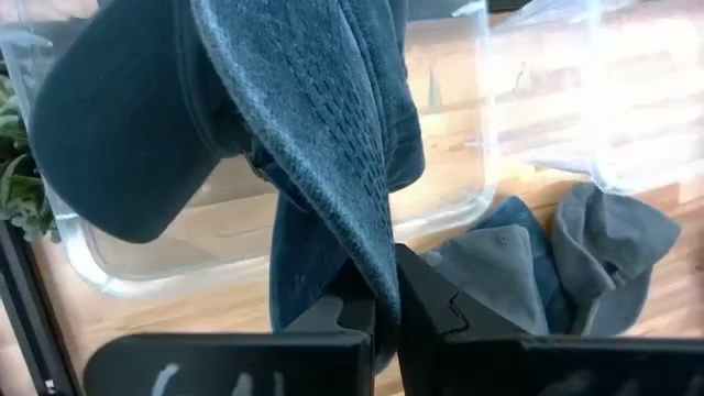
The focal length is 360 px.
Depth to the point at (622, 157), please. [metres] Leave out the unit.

0.466

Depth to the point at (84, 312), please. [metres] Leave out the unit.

0.313

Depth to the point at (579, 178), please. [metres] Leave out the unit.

0.451

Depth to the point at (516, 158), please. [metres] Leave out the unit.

0.420

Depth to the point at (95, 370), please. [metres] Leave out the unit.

0.035

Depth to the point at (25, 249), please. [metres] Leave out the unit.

0.288

